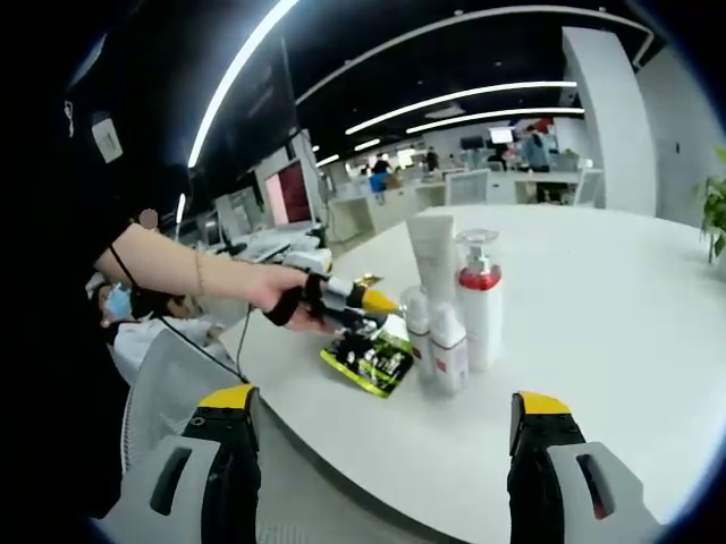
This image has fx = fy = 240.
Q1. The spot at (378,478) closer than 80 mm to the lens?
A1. No.

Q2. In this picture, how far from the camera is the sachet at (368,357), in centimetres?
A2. 31.6

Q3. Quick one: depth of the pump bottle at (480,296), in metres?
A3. 0.212

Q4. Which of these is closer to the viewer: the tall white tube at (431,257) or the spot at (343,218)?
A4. tall white tube at (431,257)

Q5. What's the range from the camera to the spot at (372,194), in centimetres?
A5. 299.5

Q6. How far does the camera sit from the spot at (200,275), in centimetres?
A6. 23.7

